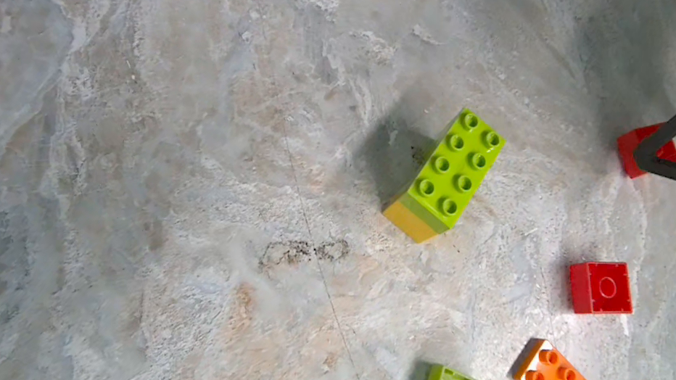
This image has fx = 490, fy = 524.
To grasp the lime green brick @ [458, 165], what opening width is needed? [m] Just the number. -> 0.033
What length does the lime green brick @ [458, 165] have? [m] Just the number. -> 0.065
